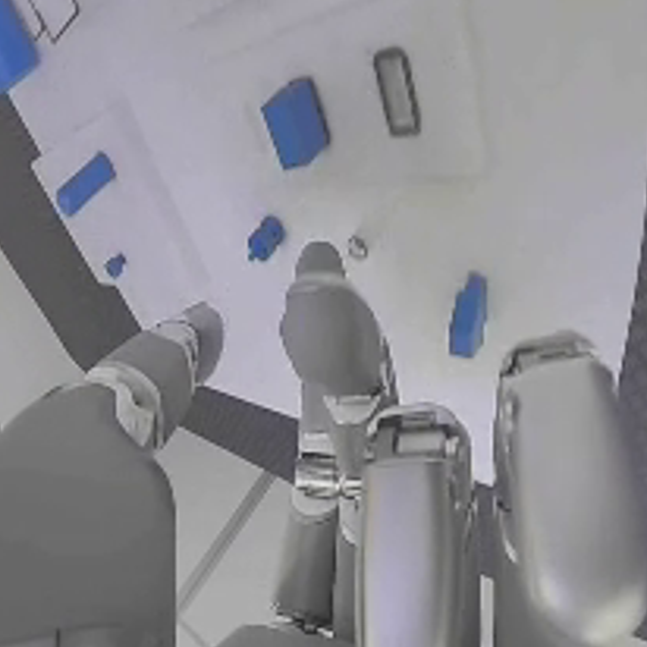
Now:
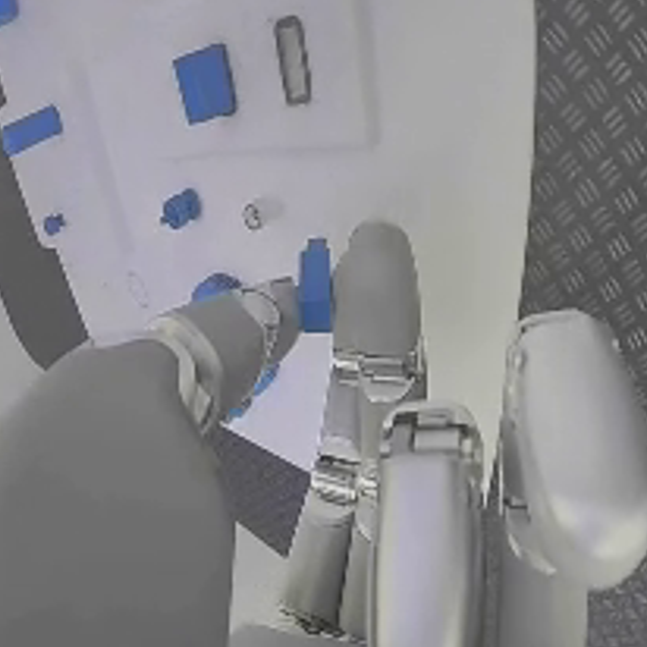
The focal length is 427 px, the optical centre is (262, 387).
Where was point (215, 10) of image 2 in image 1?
[297, 44]
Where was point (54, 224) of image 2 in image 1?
[116, 265]
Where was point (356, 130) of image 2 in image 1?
[472, 160]
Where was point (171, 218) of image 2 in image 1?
[258, 252]
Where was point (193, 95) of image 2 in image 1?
[293, 145]
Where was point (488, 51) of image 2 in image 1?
[607, 78]
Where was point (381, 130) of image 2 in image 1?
[498, 158]
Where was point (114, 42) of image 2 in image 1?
[171, 83]
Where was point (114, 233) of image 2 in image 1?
[190, 270]
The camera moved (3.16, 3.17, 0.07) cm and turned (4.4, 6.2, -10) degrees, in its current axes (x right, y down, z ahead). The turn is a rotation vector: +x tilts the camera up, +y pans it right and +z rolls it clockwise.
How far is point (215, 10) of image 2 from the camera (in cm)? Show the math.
In image 1: (297, 44)
Lens distortion: too large to triangulate
Depth ≈ 14.1 cm
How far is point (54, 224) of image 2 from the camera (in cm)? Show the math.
In image 1: (116, 265)
Lens distortion: too large to triangulate
Depth ≈ 28.6 cm
